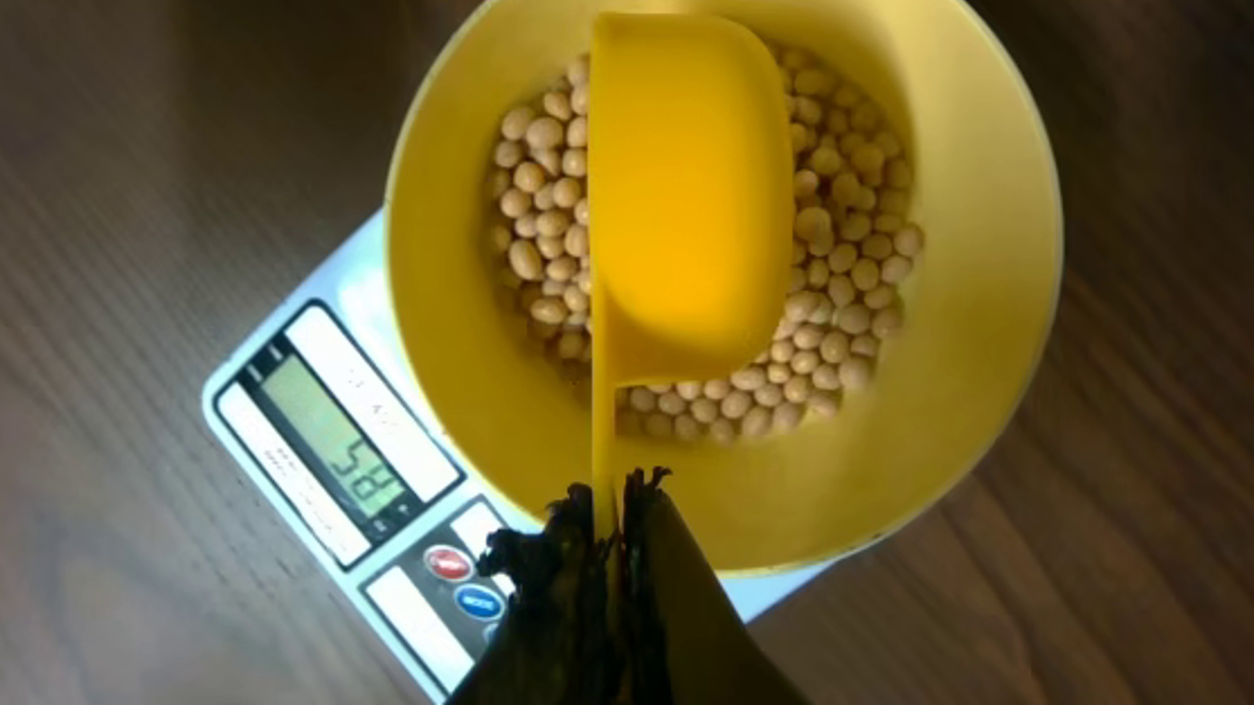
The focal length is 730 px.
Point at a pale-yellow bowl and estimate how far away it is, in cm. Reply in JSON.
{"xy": [795, 498], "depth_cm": 14.7}
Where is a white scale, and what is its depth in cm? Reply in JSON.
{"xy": [316, 411], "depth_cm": 21.5}
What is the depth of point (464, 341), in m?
0.152
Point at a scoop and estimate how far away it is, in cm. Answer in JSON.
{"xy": [692, 174], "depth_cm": 9.9}
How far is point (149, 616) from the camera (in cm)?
25.2
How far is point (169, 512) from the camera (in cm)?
24.6
